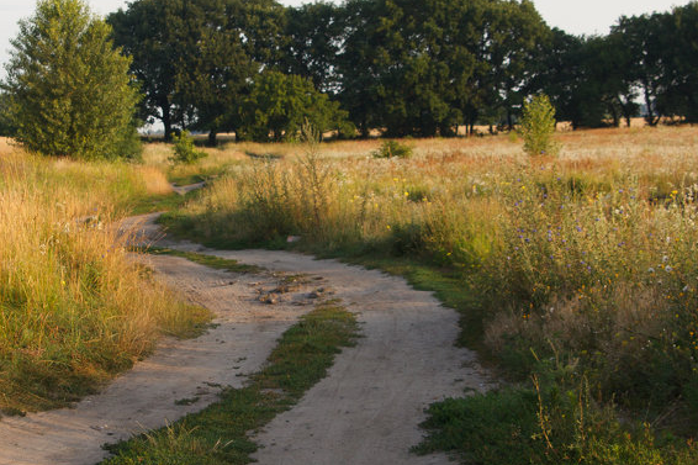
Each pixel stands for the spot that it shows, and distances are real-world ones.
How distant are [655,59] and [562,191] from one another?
59627mm

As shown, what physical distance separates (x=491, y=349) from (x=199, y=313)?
158 inches

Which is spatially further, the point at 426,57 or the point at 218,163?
the point at 426,57

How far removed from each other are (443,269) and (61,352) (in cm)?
751

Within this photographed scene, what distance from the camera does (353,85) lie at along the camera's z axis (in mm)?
69095

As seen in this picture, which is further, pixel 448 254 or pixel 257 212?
pixel 257 212

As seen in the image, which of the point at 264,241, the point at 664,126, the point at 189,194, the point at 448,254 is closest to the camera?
the point at 448,254

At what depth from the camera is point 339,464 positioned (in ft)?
19.6

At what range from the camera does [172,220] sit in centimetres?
2266

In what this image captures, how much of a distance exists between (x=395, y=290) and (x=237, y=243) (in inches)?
276

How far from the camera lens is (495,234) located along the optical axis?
12856mm

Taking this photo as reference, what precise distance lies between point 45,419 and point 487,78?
215ft

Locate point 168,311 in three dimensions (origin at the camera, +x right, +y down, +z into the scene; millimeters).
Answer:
(-2142, 928, 10269)

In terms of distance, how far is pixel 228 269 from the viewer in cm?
1522

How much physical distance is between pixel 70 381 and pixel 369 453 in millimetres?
2871

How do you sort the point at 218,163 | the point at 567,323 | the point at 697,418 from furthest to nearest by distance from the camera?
the point at 218,163 > the point at 567,323 > the point at 697,418

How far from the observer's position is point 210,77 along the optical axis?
69.8 m

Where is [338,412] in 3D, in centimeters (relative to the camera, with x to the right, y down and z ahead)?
(-10, 145, 719)

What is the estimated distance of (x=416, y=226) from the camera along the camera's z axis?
1606cm

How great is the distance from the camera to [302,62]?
246 feet

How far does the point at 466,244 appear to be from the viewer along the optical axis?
46.0 feet

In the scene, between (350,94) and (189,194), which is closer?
(189,194)

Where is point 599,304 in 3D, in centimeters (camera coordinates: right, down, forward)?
(212, 60, 771)
